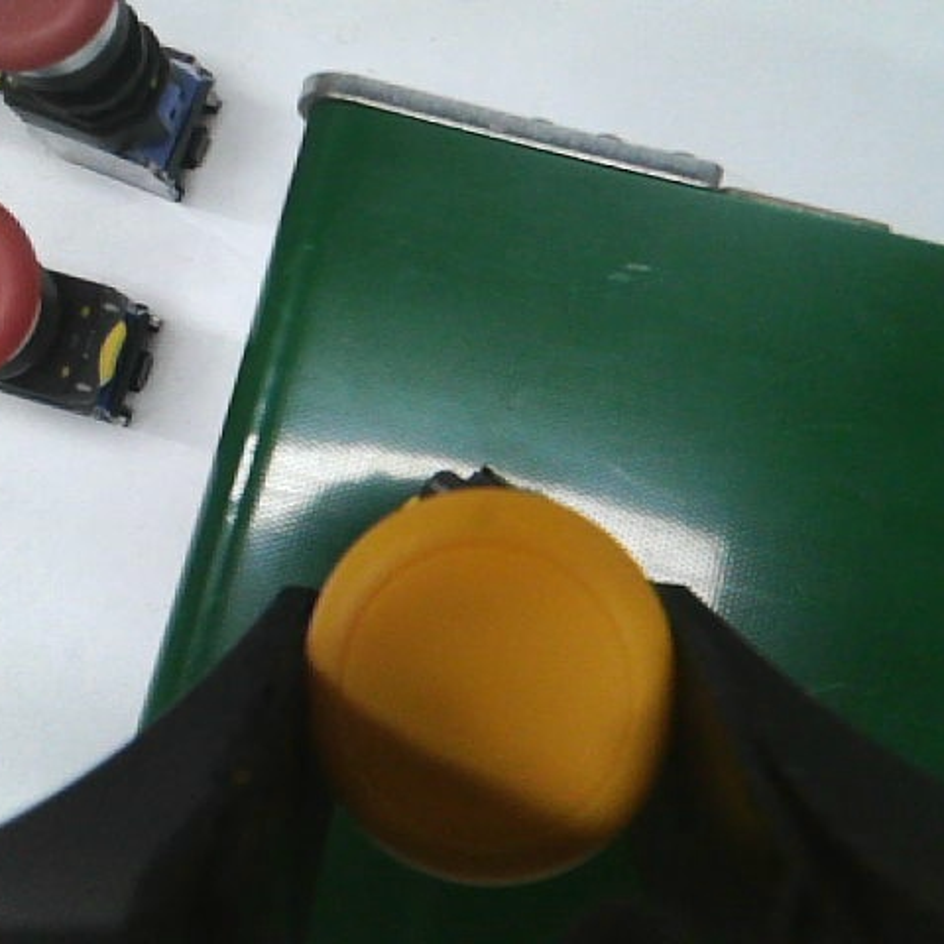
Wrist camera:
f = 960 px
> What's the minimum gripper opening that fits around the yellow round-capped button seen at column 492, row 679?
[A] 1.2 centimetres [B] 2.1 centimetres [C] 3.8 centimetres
[C]
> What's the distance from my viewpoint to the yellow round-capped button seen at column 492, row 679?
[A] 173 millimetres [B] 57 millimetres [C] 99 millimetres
[C]
